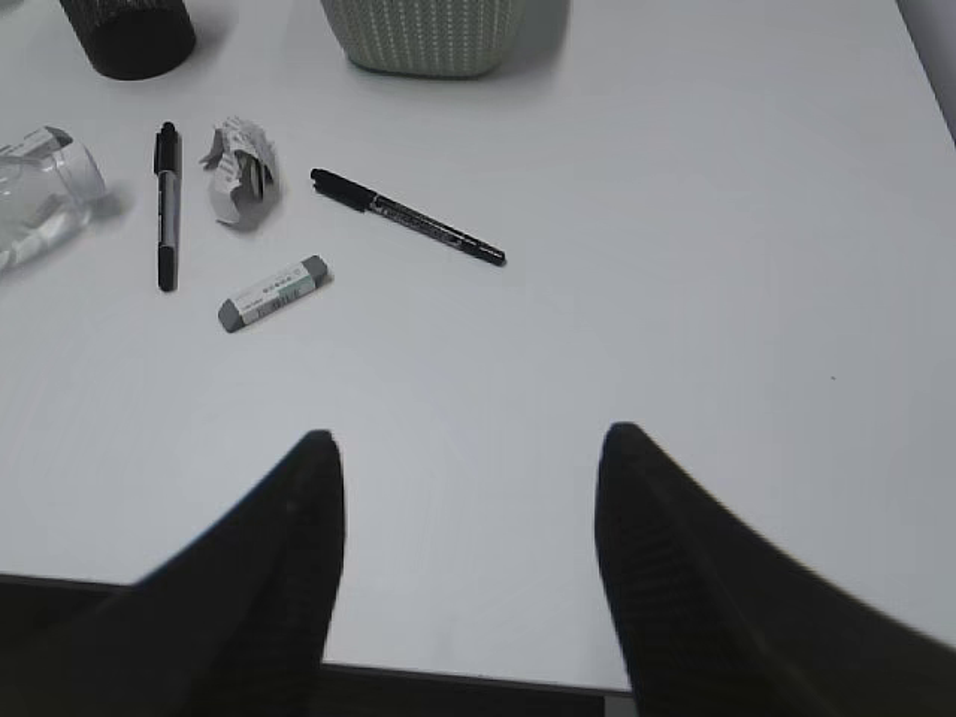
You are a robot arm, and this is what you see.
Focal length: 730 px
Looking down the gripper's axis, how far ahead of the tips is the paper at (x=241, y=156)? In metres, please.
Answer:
approx. 0.335 m
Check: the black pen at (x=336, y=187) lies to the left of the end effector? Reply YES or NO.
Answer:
YES
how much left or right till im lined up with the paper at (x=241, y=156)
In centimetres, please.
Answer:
left 12.9 cm
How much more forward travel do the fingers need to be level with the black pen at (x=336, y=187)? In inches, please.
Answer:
approx. 13.9 in
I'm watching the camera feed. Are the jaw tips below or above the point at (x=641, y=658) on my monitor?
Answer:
above
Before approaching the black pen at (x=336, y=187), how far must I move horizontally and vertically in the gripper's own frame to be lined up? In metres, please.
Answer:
left 0.078 m, down 0.034 m
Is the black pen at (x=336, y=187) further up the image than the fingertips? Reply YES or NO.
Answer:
YES
